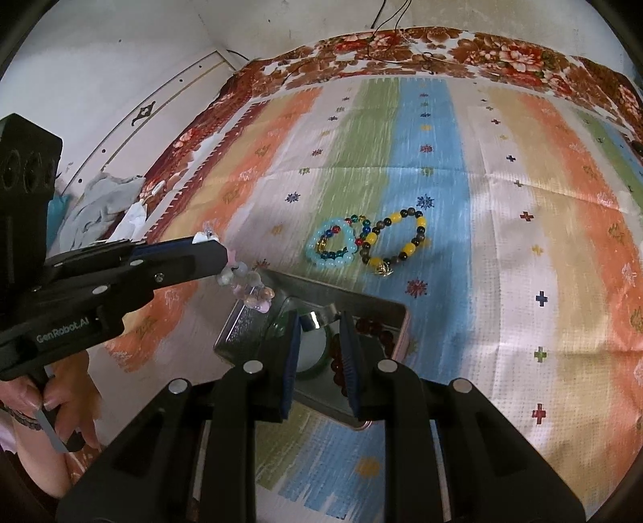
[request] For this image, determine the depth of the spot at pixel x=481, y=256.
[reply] About 0.227 m
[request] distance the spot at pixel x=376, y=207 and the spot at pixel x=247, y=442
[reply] About 0.300 m
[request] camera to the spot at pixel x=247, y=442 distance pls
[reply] About 0.049 m
